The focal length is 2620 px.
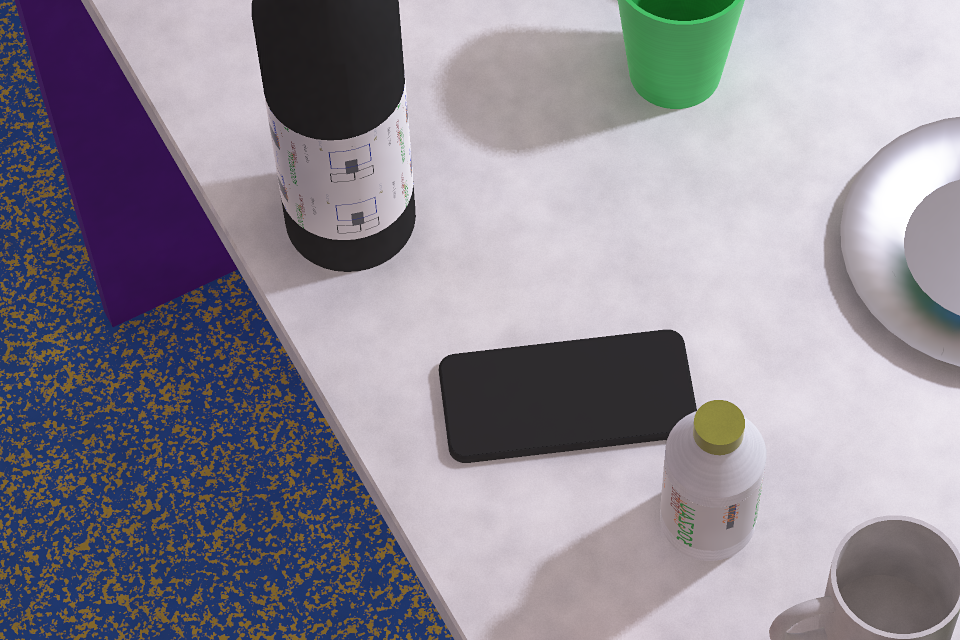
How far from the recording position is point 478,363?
5.542 feet

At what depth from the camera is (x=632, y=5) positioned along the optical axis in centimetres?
169.9

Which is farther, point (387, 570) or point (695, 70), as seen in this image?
point (387, 570)

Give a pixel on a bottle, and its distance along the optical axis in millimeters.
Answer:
[712, 482], 1544 millimeters

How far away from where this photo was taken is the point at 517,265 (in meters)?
1.735

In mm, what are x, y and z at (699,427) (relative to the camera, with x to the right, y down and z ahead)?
(128, 63, 1528)

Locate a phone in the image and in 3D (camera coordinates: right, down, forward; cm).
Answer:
[565, 395], at (5.5, 4.8, 167.6)

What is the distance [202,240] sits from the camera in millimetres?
2549

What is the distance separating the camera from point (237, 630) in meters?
2.425

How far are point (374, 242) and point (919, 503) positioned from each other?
1.276 feet

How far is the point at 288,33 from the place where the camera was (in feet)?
5.018

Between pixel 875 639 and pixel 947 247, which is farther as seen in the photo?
pixel 947 247

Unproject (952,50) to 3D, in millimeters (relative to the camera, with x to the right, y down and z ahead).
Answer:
(328, -187, 1815)

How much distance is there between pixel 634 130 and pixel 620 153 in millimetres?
21

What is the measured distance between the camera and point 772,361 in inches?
66.71

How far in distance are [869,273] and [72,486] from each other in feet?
3.408

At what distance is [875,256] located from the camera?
172.0cm

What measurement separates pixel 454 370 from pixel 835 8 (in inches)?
15.54

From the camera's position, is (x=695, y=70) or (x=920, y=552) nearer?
(x=920, y=552)
